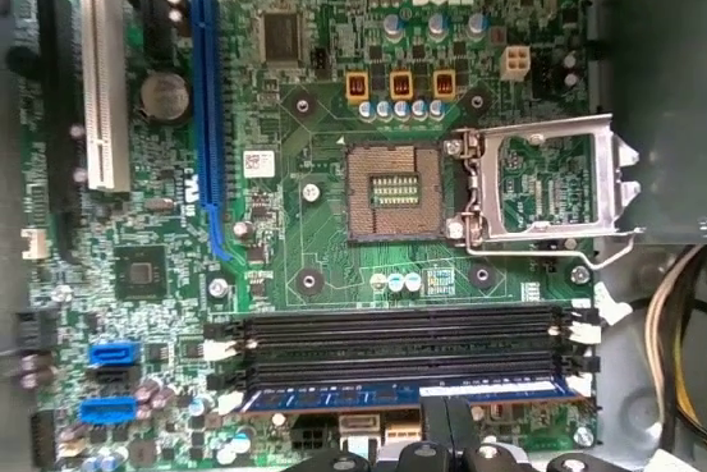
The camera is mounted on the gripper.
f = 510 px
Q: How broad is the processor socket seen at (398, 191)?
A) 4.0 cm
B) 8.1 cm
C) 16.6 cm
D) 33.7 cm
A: A
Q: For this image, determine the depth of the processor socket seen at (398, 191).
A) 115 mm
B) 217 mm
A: B
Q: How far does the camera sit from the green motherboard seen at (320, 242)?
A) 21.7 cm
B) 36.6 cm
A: A
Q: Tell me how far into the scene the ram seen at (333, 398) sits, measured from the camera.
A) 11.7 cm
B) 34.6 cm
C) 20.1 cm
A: C
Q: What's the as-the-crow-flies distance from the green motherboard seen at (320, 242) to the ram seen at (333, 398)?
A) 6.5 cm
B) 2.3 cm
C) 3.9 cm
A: A
